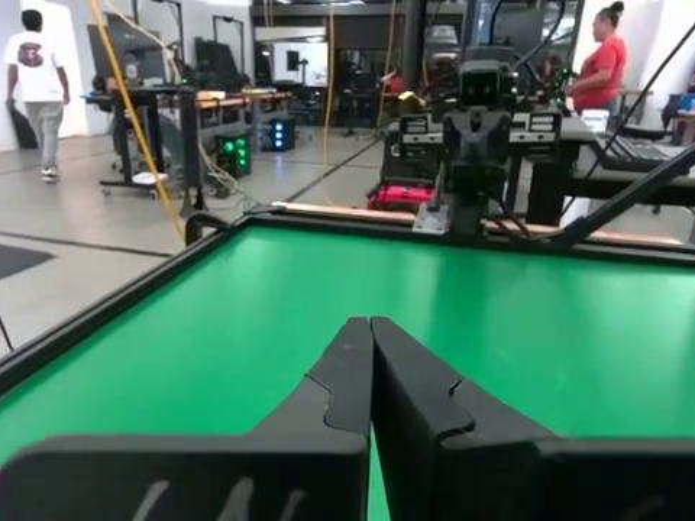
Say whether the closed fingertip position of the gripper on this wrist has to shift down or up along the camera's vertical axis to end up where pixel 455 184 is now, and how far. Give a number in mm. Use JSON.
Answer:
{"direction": "up", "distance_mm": 136}

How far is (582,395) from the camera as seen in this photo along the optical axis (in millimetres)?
393

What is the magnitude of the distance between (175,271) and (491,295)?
40.0 cm

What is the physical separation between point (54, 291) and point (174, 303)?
7.813 feet

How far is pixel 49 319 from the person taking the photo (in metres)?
2.202

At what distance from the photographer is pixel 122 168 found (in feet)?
15.903

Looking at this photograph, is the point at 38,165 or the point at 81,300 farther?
the point at 38,165

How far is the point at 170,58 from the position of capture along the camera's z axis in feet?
13.264

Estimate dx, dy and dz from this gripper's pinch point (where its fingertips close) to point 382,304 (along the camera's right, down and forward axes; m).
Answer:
(0.035, 0.031, 0.435)

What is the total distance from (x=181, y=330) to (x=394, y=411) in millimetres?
435

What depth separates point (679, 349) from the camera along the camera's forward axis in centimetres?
46.4

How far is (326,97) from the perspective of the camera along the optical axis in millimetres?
5112

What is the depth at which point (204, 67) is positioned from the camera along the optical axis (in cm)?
452.2

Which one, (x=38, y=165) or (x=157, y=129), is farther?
(x=38, y=165)

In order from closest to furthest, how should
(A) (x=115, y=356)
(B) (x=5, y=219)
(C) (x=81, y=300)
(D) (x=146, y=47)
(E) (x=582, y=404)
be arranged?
(E) (x=582, y=404)
(A) (x=115, y=356)
(C) (x=81, y=300)
(B) (x=5, y=219)
(D) (x=146, y=47)

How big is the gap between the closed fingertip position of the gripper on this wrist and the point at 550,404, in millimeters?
328

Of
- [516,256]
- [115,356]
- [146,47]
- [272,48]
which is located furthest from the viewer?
[272,48]

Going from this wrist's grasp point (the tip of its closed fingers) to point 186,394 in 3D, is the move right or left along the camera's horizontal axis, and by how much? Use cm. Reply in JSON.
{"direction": "left", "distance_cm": 13.8}

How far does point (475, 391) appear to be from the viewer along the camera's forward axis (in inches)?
2.79

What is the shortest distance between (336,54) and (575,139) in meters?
4.511

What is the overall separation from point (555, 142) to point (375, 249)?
28.4 cm

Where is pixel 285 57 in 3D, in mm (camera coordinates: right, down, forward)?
(-671, -2191, 5042)

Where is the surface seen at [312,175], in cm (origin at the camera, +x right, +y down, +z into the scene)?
(-34.4, -80.1, 445.5)

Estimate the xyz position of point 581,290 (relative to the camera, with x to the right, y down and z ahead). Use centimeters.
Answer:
(28.9, 3.7, 59.1)

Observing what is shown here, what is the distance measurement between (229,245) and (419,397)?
2.241 ft

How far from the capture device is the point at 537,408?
375 millimetres

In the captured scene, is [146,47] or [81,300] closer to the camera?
[81,300]
